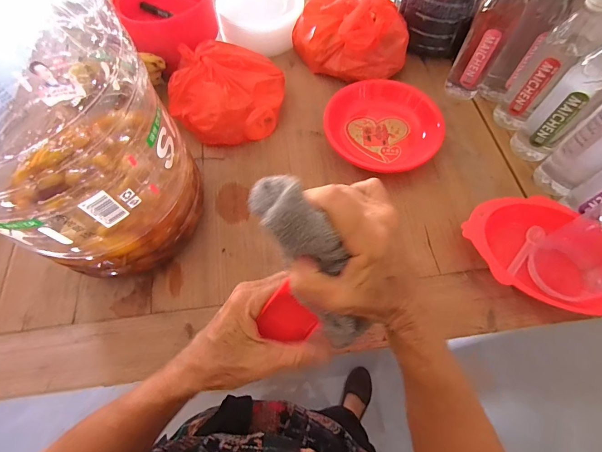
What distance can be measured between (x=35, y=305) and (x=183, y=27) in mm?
510

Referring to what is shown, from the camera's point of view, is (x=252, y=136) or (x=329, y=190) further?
(x=252, y=136)

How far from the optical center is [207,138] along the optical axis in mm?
557

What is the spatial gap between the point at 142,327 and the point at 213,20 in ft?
1.861

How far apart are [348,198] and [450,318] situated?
1.045 ft

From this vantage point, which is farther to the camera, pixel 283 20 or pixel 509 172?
pixel 283 20

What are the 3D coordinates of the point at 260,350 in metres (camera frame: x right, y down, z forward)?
(-0.031, 0.092, 0.258)

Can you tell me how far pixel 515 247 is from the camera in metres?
0.492

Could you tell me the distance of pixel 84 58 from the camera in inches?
15.60

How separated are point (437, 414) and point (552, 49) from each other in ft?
1.678

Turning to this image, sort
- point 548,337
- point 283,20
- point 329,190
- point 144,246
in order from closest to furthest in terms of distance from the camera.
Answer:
point 329,190 < point 144,246 < point 283,20 < point 548,337

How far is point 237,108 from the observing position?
53.5 cm

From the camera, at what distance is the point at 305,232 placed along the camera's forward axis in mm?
200

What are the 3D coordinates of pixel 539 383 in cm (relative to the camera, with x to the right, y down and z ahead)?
(49.7, 32.5, 74.7)

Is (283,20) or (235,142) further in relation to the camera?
(283,20)

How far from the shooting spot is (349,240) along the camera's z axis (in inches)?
8.57

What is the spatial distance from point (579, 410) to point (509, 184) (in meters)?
0.453

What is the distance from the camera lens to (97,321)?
0.473 meters

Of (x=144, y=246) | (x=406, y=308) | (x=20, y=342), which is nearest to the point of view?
(x=406, y=308)

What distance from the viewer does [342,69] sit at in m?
0.608

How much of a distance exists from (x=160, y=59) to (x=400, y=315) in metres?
0.590

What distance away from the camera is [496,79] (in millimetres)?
595

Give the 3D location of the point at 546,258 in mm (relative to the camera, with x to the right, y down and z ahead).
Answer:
(321, 39, 456)
